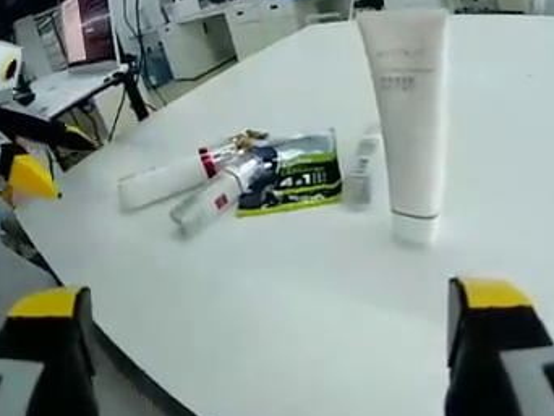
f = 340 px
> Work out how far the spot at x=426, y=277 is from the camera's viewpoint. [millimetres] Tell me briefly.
The depth of the spot at x=426, y=277 is 245 millimetres.
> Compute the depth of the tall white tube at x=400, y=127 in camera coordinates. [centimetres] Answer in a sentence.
The z-distance from the camera to the tall white tube at x=400, y=127 is 21.4 centimetres.
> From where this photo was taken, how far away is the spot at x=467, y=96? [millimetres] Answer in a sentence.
The distance from the camera to the spot at x=467, y=96 is 440 millimetres.
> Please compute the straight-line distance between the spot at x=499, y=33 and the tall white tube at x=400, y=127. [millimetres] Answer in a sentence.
The 3D distance between the spot at x=499, y=33 and the tall white tube at x=400, y=127 comes to 730 millimetres.
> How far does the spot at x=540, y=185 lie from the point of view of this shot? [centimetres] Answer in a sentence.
In camera coordinates, the spot at x=540, y=185 has a depth of 26.7 centimetres.
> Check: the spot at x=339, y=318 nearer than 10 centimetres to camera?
No
